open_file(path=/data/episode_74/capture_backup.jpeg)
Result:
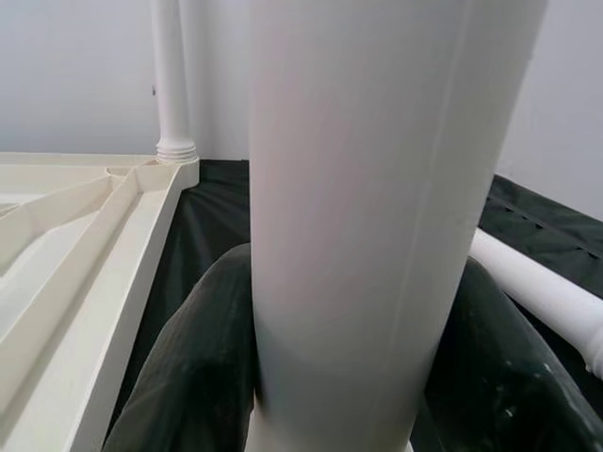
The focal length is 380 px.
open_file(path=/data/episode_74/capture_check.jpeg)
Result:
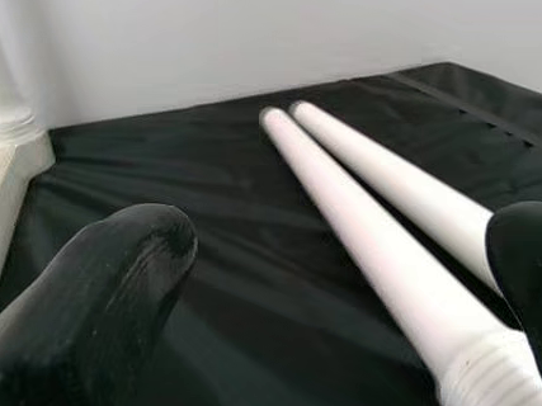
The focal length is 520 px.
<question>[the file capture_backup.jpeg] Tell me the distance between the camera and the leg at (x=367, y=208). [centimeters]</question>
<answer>Somewhere near 5.3 cm.</answer>
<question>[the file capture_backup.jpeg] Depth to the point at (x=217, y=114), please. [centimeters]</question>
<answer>About 56.2 cm.</answer>
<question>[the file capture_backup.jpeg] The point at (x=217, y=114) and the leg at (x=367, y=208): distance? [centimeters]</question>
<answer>Somewhere around 54.9 cm.</answer>
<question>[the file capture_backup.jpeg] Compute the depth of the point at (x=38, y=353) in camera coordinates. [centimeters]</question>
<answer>I'd estimate 22.3 cm.</answer>
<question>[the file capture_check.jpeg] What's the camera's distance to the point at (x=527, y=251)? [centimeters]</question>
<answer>That's 8.5 cm.</answer>
